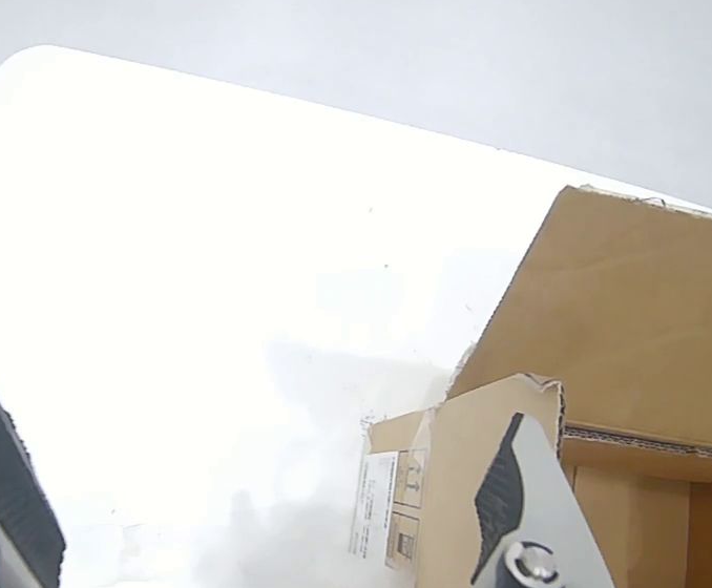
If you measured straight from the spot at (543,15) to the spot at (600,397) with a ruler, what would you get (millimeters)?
1440 millimetres.

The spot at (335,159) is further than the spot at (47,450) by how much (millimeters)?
137 millimetres.

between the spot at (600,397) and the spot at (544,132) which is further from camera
The spot at (544,132).

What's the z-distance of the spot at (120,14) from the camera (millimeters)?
1196 millimetres.

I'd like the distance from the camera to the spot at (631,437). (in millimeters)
290 millimetres.

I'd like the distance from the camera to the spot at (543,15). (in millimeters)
1463 millimetres.

